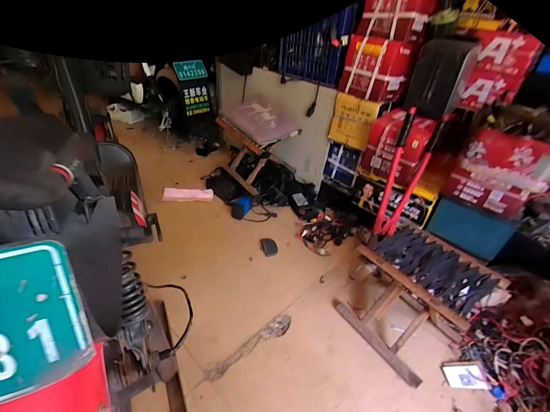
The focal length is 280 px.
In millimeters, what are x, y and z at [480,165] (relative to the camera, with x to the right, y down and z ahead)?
(601, -118, 828)

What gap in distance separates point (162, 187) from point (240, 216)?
1.663 feet

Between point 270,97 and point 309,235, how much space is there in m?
0.697

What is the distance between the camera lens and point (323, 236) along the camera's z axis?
1.243 m

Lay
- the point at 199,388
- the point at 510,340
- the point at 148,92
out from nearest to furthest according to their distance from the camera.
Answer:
the point at 199,388, the point at 510,340, the point at 148,92

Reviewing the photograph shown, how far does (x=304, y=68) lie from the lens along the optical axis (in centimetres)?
125.4

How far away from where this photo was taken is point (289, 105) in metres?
1.343

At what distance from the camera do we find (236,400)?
2.409ft

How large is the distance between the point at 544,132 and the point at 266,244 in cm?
94.1

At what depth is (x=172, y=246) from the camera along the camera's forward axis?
3.656 ft

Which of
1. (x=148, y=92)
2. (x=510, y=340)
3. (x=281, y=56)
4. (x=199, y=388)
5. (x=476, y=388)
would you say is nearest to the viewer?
(x=199, y=388)

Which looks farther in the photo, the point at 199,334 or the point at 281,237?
the point at 281,237

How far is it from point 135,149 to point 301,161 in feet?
3.781

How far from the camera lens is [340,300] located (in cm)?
99.6

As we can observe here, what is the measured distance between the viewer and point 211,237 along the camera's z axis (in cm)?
119.6

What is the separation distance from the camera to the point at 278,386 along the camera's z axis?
769 millimetres

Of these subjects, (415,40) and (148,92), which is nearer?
(415,40)

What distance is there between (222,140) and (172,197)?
66.9 cm

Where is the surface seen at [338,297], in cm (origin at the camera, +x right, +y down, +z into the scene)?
(22.7, 32.9, 100.8)

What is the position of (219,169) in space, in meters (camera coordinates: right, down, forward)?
(-0.312, -0.209, 1.593)

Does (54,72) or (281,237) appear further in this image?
(281,237)

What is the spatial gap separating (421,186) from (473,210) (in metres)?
0.179

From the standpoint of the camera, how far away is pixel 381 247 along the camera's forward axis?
0.864 m
